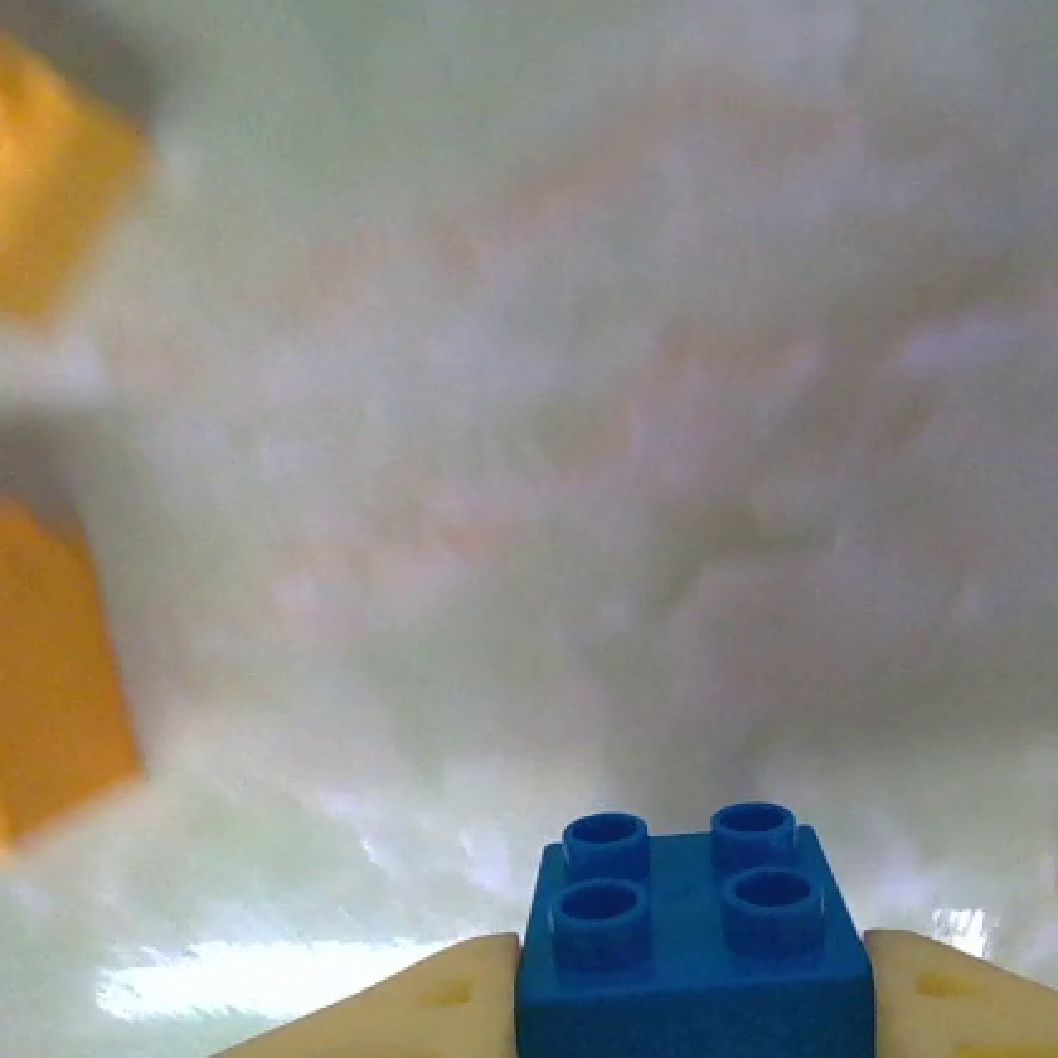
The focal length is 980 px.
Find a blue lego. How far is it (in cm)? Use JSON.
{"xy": [696, 1013], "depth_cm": 8.3}
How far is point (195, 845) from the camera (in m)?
0.15
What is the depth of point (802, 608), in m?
0.14
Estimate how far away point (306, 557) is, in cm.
14.3
